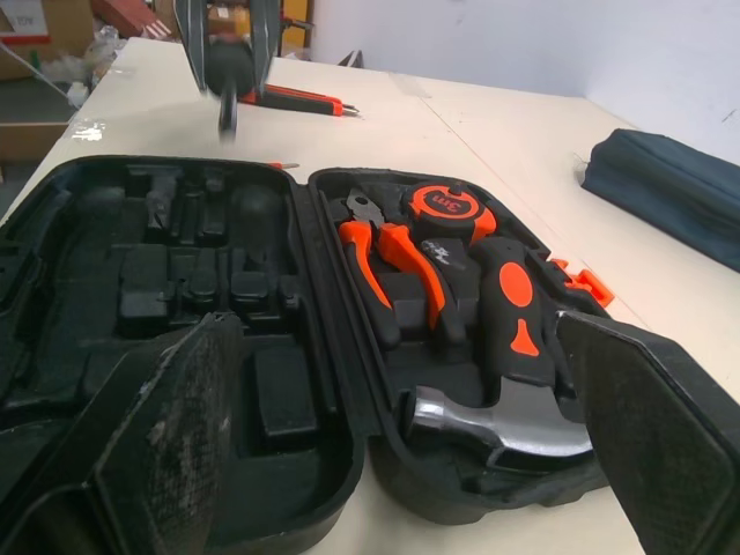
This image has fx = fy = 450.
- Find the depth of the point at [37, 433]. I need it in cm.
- 16cm
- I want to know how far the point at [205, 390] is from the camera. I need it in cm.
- 8cm
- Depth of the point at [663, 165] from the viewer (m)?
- 0.42m
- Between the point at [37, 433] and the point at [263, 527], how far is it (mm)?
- 91mm
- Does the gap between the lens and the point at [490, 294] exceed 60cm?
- Nope
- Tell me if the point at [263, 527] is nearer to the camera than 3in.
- Nope
